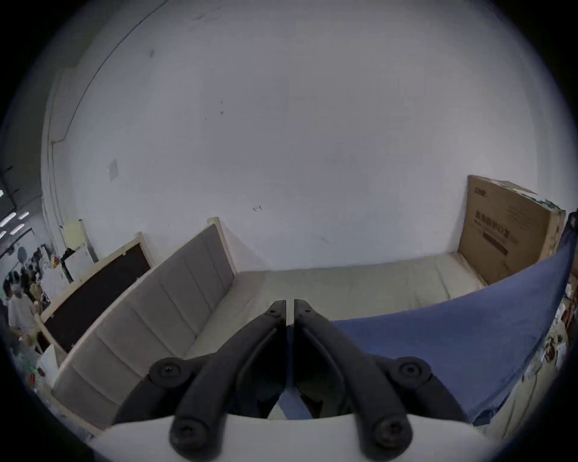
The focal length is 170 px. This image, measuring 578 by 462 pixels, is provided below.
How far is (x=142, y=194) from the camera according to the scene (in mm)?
949

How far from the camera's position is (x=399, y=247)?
842mm

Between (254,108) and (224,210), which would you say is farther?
(224,210)

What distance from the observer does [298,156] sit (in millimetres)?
745

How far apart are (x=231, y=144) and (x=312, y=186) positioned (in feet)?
1.50

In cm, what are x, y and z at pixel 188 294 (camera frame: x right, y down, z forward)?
(-43.5, 27.1, 63.0)

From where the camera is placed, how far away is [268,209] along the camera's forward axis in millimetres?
875

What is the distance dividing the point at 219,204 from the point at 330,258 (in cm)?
69.7

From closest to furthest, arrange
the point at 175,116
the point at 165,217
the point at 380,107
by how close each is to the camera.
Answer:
the point at 380,107, the point at 175,116, the point at 165,217

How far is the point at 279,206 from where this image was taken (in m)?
0.86

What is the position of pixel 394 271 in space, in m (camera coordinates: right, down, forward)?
(0.558, 0.209, 0.790)

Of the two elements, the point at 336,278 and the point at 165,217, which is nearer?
the point at 336,278

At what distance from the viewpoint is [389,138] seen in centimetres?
63.4

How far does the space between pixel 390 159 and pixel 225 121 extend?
831 millimetres

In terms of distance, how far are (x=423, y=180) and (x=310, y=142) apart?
604 millimetres

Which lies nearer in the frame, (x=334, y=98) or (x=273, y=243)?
(x=334, y=98)

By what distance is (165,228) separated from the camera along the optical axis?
1036 millimetres

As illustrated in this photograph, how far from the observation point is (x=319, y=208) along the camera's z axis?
32.82 inches

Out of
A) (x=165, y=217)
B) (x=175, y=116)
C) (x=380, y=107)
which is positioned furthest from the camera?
(x=165, y=217)

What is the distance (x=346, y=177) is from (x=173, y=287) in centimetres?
88.9

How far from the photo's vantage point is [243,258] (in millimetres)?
1032

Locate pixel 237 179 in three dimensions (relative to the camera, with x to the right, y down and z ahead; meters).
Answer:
(-0.266, -0.272, 0.830)

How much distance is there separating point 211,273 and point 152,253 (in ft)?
2.82
